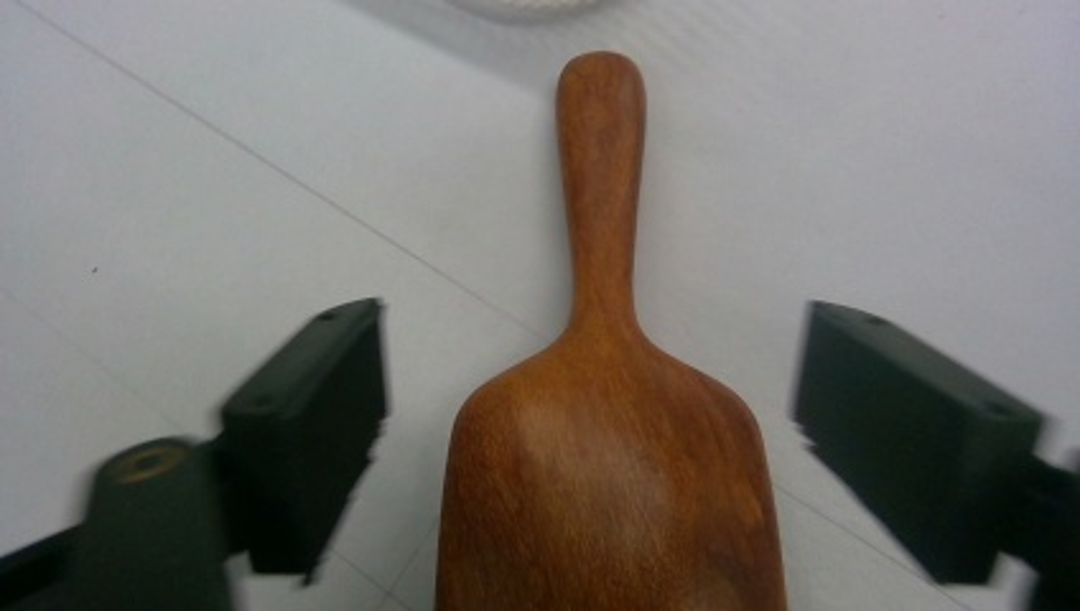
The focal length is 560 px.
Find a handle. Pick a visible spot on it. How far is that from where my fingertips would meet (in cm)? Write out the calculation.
Where the fingertips would meet: pixel (582, 337), depth: about 11.2 cm
Handle: pixel (602, 90), depth: about 17.8 cm
Ahead = object depth - fingertip depth = 17.8 - 11.2 = 6.6 cm
Right of the fingertips: about 1.2 cm
Down from the fingertips: about -7.6 cm
Distance = sqrt(ahead^2 + right^2 + down^2) = sqrt(6.6^2 + 1.2^2 + (-7.6)^2) = 10.1 cm
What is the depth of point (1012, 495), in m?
0.07
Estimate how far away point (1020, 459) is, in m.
0.06
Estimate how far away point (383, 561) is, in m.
0.17
